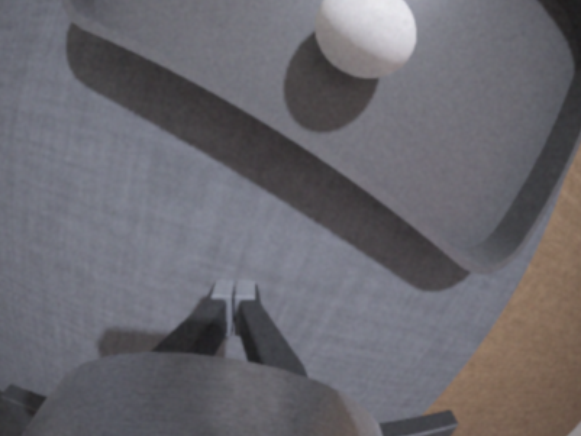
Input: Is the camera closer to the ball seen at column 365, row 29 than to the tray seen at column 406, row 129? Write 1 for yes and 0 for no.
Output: 1
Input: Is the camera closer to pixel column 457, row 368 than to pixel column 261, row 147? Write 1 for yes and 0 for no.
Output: 0
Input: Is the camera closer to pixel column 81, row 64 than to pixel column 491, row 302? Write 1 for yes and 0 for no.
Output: 1
